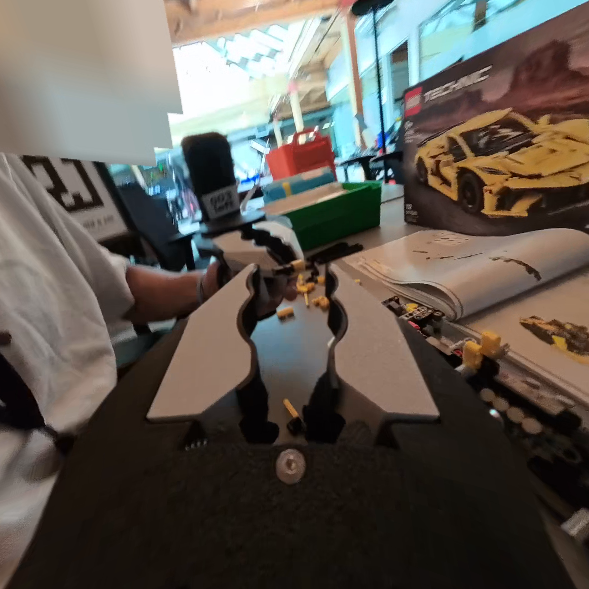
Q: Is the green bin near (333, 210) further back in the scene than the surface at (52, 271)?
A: Yes
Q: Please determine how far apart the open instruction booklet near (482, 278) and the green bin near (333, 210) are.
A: 0.370 m
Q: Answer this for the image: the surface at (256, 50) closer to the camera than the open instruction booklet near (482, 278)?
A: No
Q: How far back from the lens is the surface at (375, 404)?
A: 0.065 m
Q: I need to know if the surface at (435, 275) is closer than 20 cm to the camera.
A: No
